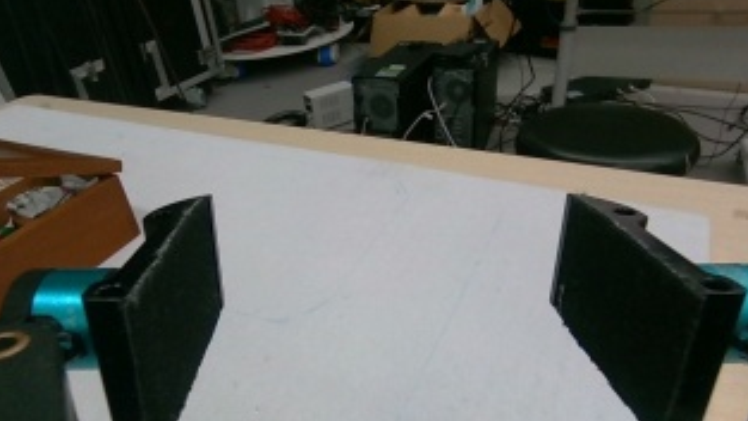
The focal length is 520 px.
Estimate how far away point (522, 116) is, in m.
2.044
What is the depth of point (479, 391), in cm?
24.8
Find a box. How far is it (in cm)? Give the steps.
Position in the image: (426, 17)
Edges: (374, 29), (512, 16)
Apparent size = sqrt((512 - 374)^2 + (29 - 16)^2) = 139 px
True size: about 70.0 cm
Distance = focal length * true size / apparent size = 520 * 70.0 / 139 = 261.9 cm
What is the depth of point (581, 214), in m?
0.101
